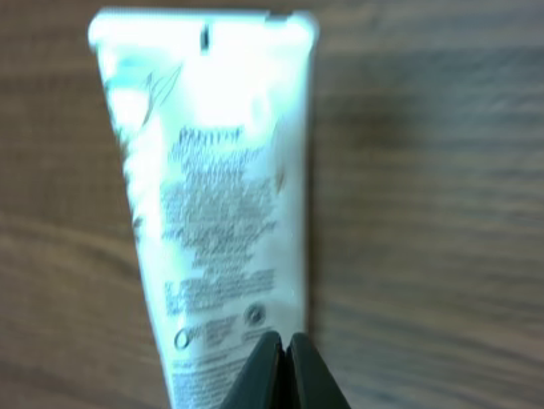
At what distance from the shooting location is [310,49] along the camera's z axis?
0.524ft

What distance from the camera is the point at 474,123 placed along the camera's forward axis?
0.492ft

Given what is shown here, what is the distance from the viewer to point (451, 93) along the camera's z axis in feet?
0.494

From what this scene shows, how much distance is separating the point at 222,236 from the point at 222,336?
3.4cm

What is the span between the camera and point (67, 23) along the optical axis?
0.184 meters

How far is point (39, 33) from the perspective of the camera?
188 mm

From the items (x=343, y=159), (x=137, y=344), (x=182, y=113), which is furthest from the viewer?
(x=137, y=344)

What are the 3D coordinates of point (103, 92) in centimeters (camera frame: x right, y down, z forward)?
(-7.2, -4.8, 18.4)

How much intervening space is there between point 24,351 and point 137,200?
0.124m

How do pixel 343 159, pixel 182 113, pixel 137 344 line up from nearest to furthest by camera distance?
pixel 182 113, pixel 343 159, pixel 137 344

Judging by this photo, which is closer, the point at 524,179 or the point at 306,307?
the point at 524,179

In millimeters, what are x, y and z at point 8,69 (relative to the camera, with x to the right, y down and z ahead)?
(-118, -60, 194)

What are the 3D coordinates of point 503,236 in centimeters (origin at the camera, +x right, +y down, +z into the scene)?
(8.3, 1.1, 15.3)

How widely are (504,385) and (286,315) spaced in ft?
0.283

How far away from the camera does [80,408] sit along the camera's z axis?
0.686ft

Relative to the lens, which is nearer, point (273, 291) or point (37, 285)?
point (273, 291)

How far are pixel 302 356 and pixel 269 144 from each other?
0.093 metres

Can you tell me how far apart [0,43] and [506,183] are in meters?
0.218

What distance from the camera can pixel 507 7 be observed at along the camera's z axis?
14.3 cm

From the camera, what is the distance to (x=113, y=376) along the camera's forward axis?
20.2 centimetres

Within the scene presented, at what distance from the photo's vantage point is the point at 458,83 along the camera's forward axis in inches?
5.89

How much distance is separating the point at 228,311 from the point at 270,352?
0.068 m
